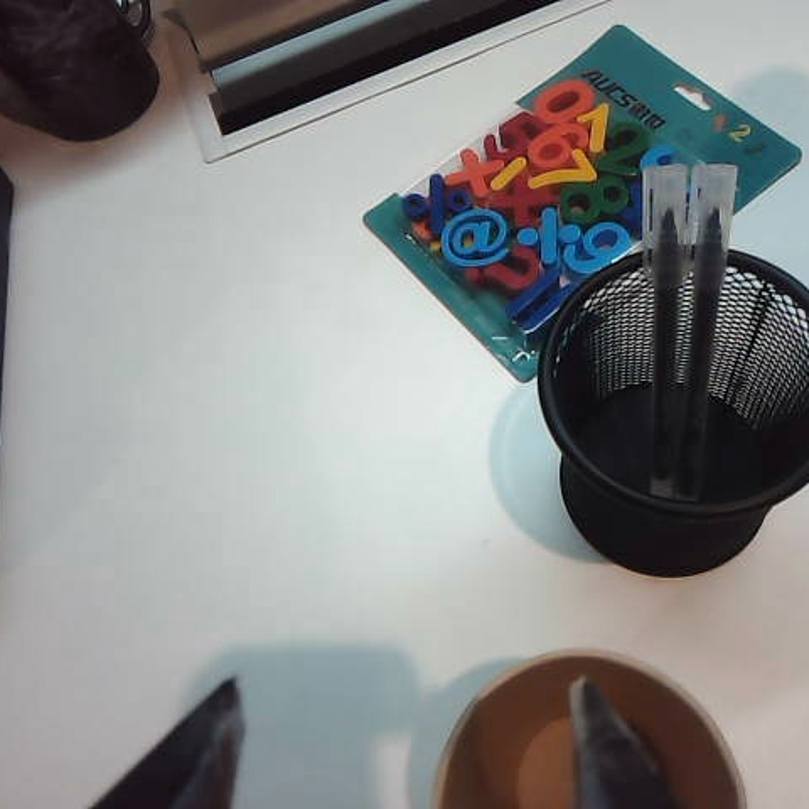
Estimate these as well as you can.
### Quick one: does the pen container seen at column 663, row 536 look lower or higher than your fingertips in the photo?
higher

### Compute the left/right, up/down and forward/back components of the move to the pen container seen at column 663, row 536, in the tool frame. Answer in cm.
7 cm to the right, then 9 cm down, then 15 cm forward

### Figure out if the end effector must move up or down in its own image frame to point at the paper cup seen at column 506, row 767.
down

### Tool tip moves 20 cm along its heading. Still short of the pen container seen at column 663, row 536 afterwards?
no

